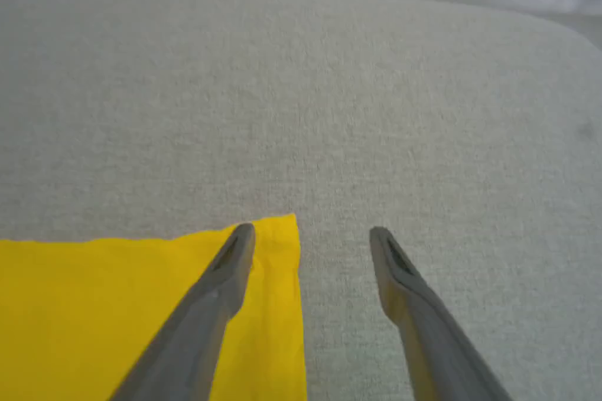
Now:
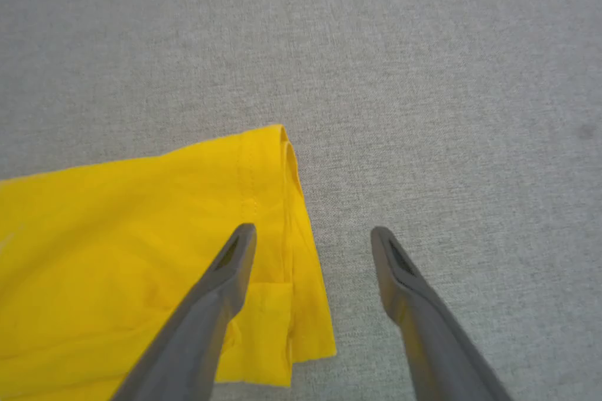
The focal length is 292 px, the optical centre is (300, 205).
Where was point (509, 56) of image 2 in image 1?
[557, 313]
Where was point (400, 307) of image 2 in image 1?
on the gripper
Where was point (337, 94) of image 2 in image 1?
[387, 354]
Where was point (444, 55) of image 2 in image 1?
[497, 308]
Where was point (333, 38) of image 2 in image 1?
hidden
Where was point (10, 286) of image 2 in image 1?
out of view
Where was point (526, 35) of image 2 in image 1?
[574, 284]
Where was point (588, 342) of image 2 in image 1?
out of view
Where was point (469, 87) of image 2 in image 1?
[519, 352]
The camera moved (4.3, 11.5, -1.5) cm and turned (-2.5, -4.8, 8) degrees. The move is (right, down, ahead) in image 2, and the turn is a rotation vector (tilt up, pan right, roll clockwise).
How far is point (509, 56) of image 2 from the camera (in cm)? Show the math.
Same point in image 1: (557, 313)
Lens distortion: too large to triangulate
Depth ≈ 15.9 cm
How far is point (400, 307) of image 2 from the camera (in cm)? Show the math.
Same point in image 1: it moves with the camera, so can't triangulate
Depth ≈ 7.9 cm
